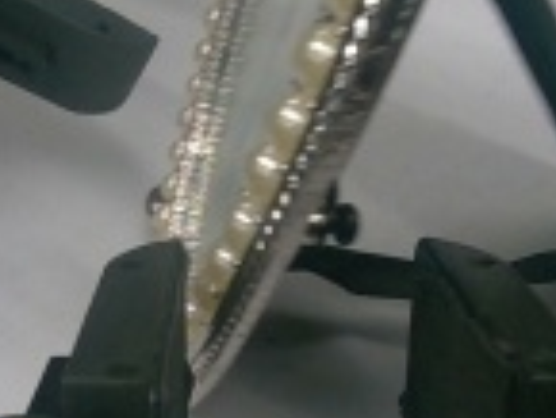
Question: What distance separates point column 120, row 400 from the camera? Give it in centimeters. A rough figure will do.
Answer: 7 cm

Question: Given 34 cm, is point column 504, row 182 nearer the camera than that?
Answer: yes

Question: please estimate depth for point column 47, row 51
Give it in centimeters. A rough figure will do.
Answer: 16 cm

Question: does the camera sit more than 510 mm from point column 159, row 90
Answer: no

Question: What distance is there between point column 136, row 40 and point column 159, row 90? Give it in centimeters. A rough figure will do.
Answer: 9 cm

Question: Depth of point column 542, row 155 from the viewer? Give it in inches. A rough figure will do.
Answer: 9 in

